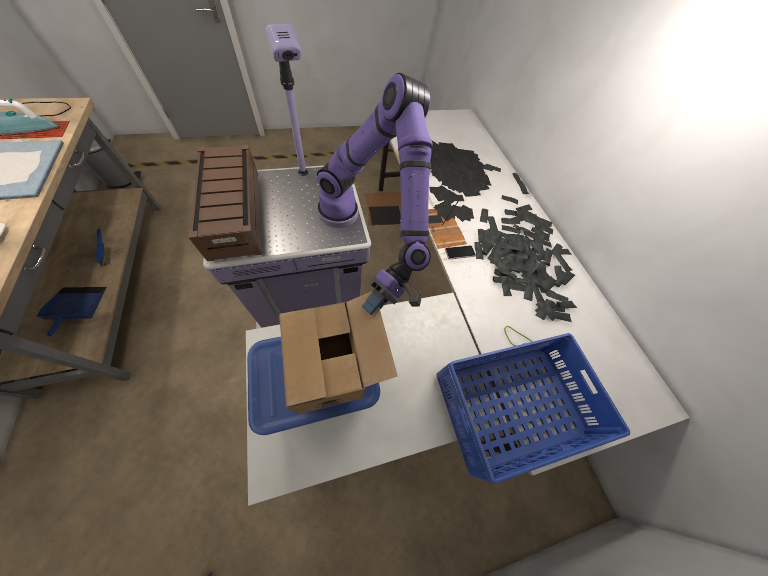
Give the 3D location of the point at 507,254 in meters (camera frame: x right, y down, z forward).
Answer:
(0.696, -0.189, 1.523)

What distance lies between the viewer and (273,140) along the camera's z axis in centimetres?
298.7

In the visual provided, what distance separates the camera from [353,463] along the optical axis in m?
0.97

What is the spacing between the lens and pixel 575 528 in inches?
61.56

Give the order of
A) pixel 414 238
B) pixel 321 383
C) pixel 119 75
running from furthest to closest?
pixel 119 75 → pixel 414 238 → pixel 321 383

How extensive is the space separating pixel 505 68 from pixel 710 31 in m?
1.16

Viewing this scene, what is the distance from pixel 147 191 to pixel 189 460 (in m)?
2.07

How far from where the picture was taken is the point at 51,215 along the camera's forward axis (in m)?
1.36

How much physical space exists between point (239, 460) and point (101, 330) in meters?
1.11

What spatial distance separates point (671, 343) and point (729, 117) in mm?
892

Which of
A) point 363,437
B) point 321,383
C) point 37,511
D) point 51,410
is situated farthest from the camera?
point 51,410

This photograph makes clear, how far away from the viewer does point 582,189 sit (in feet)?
4.90

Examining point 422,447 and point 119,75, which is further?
point 119,75

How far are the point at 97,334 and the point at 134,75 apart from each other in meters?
2.39

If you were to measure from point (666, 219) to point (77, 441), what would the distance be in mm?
3169

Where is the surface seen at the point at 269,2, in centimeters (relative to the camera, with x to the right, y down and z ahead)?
(-94.7, -236.1, 223.5)

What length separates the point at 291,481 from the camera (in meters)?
0.93

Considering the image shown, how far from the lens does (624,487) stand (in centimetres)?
154.1

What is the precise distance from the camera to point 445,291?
7.421 feet

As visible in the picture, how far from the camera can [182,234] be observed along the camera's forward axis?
7.412ft

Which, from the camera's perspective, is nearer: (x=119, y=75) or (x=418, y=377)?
(x=418, y=377)

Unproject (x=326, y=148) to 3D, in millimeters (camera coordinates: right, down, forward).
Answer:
(-642, -1558, 3018)

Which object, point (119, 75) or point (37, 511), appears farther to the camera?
point (119, 75)
